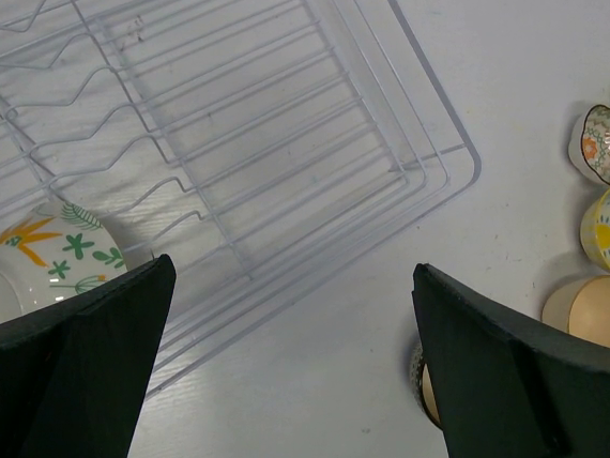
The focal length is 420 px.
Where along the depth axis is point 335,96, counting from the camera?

444 mm

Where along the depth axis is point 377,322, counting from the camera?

449 mm

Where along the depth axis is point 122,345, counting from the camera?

111 mm

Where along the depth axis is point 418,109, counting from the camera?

469 mm

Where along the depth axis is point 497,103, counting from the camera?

496 mm

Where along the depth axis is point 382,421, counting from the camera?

447 mm

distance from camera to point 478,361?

93 mm

